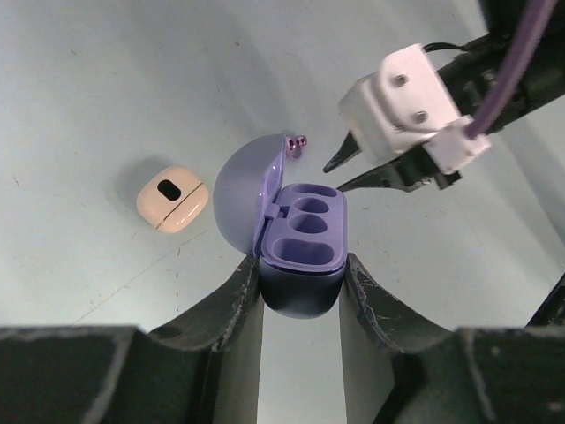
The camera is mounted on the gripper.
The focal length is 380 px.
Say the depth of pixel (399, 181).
Approx. 24.5 centimeters.
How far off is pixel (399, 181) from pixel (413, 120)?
Approx. 7.5 centimeters.
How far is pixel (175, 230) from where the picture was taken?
Approx. 31.2 centimeters.
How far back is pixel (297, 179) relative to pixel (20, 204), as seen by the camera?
Approx. 8.8 centimeters.
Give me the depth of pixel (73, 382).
Approx. 3.2 centimeters.
